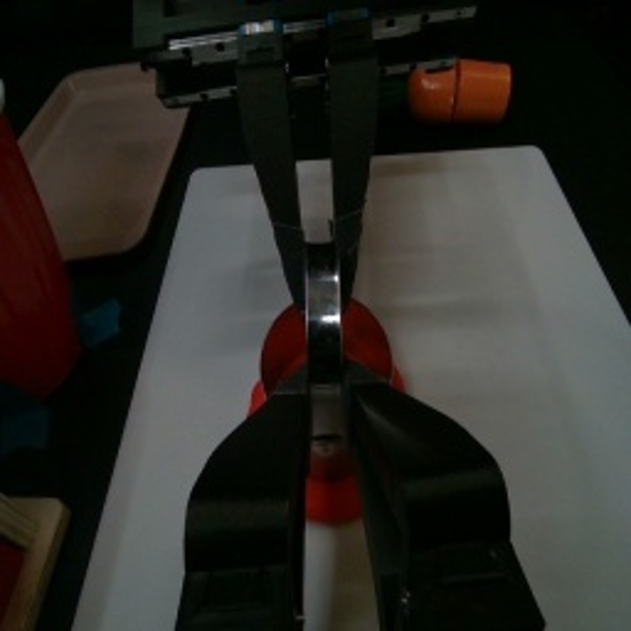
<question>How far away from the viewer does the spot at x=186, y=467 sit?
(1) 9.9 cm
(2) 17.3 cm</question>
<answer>(2)</answer>
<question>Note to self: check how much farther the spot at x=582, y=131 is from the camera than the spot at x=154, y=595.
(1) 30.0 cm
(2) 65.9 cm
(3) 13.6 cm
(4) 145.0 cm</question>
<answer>(3)</answer>
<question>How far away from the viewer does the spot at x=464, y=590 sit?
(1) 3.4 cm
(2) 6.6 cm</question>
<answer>(2)</answer>
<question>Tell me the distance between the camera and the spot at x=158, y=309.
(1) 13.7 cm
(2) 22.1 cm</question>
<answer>(2)</answer>
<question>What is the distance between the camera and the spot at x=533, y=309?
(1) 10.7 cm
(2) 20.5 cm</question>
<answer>(2)</answer>
